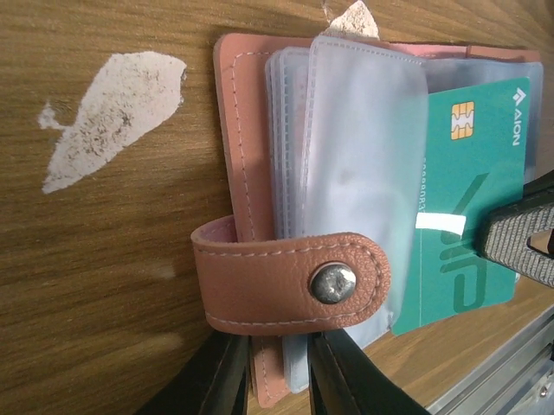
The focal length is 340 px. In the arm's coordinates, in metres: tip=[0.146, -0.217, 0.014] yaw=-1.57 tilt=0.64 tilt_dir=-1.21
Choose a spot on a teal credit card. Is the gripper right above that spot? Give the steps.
Teal credit card: at (478, 123)
Going straight down, the gripper lands at: (278, 332)
Gap right in the image ≈ 0.068 m
Gap up in the image ≈ 0.057 m
Image right, in the arm's axes = (cos(yaw), sin(yaw)) = (cos(-1.57), sin(-1.57)) = (0.001, -1.000)
Image up, in the arm's axes = (-sin(yaw), cos(yaw)) = (1.000, 0.001)
Move = gap right × image right + gap up × image up = 0.068 × (0.001, -1.000) + 0.057 × (1.000, 0.001) = (0.057, -0.068) m
New position = tip + move = (0.146, -0.217) + (0.057, -0.068) = (0.203, -0.285) m
Distance to move = √(0.057² + (-0.068)²) = 0.089 m
Lined up (within 0.02 m)? 0.089 ≥ 0.02, so no
